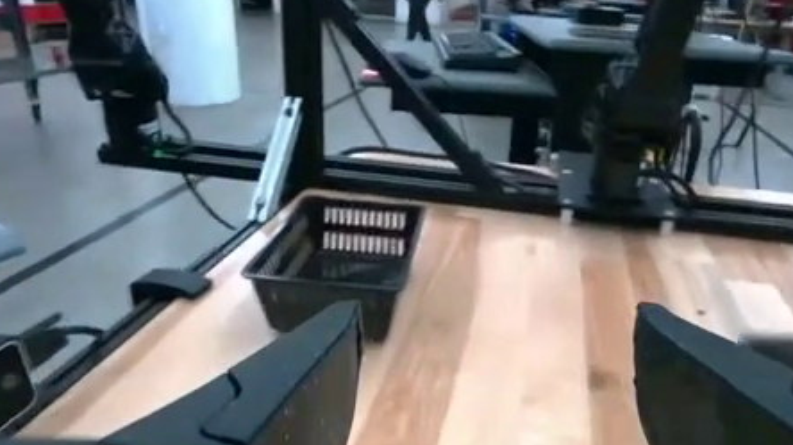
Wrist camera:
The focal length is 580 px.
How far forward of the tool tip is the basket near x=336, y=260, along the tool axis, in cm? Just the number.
38.8
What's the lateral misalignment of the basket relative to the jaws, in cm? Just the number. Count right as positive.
-10.3
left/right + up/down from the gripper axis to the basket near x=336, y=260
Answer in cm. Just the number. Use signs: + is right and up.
[-10.3, -15.8]
